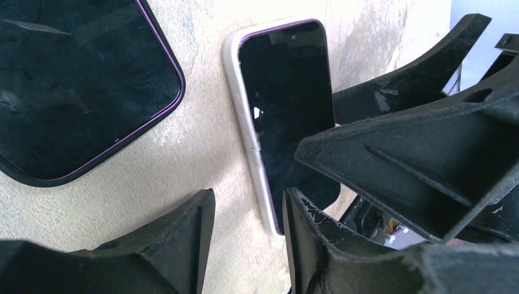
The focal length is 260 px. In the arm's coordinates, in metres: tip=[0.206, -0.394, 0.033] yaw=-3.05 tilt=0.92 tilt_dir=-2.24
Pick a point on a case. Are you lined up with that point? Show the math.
Case: pixel (237, 98)
Spot straight below the gripper: (223, 182)
Gap right in the picture ≈ 0.004 m
Gap up in the picture ≈ 0.052 m
Picture right, in the arm's axes = (cos(yaw), sin(yaw)) = (cos(-3.05), sin(-3.05)) = (-0.996, -0.091)
Picture up, in the arm's axes = (-sin(yaw), cos(yaw)) = (0.091, -0.996)
Move = gap right × picture right + gap up × picture up = 0.004 × (-0.996, -0.091) + 0.052 × (0.091, -0.996) = (0.001, -0.052) m
Goal = tip + move = (0.206, -0.394) + (0.001, -0.052) = (0.207, -0.446) m
Length of the move = √(0.001² + (-0.052)²) = 0.052 m
Lined up (within 0.02 m)? 0.052 ≥ 0.02, so no
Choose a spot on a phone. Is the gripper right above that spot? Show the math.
Phone: pixel (284, 110)
Spot straight below the gripper: (223, 182)
Gap right in the picture ≈ 0.037 m
Gap up in the picture ≈ 0.044 m
Picture right, in the arm's axes = (cos(yaw), sin(yaw)) = (cos(-3.05), sin(-3.05)) = (-0.996, -0.091)
Picture up, in the arm's axes = (-sin(yaw), cos(yaw)) = (0.091, -0.996)
Move = gap right × picture right + gap up × picture up = 0.037 × (-0.996, -0.091) + 0.044 × (0.091, -0.996) = (-0.033, -0.047) m
Goal = tip + move = (0.206, -0.394) + (-0.033, -0.047) = (0.173, -0.441) m
Length of the move = √((-0.033)² + (-0.047)²) = 0.057 m
Lined up (within 0.02 m)? 0.057 ≥ 0.02, so no
